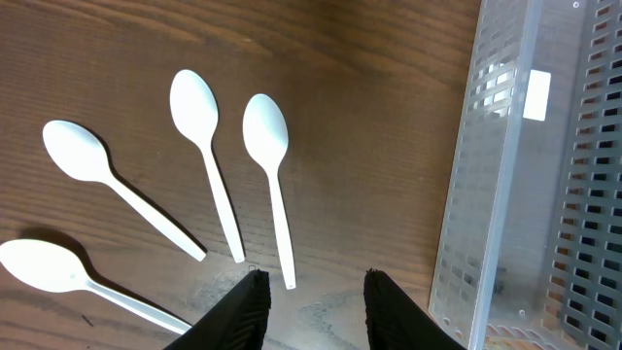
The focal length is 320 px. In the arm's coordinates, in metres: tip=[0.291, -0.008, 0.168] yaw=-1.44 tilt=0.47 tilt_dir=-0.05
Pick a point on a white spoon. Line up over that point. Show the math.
White spoon: pixel (264, 127)
Spot straight below the gripper: (291, 216)
Gap right in the picture ~ -0.025 m
Gap up in the picture ~ 0.077 m
Picture right, in the arm's axes = (cos(yaw), sin(yaw)) = (cos(-1.44), sin(-1.44)) = (0.130, -0.991)
Picture up, in the arm's axes = (-sin(yaw), cos(yaw)) = (0.991, 0.130)
Move = gap right * picture right + gap up * picture up = -0.025 * (0.130, -0.991) + 0.077 * (0.991, 0.130) = (0.073, 0.035) m
Goal = tip + move = (0.291, -0.008) + (0.073, 0.035) = (0.364, 0.027) m
Distance to move = sqrt(0.073**2 + 0.035**2) = 0.081 m
Lined up before the move (within 0.02 m)? 0.081 >= 0.02, so no
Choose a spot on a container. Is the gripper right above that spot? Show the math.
Container: pixel (528, 282)
Spot straight below the gripper: (291, 216)
Gap right in the picture ~ 0.222 m
Gap up in the picture ~ -0.060 m
Picture right, in the arm's axes = (cos(yaw), sin(yaw)) = (cos(-1.44), sin(-1.44)) = (0.130, -0.991)
Picture up, in the arm's axes = (-sin(yaw), cos(yaw)) = (0.991, 0.130)
Move = gap right * picture right + gap up * picture up = 0.222 * (0.130, -0.991) + (-0.060) * (0.991, 0.130) = (-0.031, -0.228) m
Goal = tip + move = (0.291, -0.008) + (-0.031, -0.228) = (0.260, -0.236) m
Distance to move = sqrt((-0.031)**2 + (-0.228)**2) = 0.230 m
Lined up (within 0.02 m)? 0.230 >= 0.02, so no
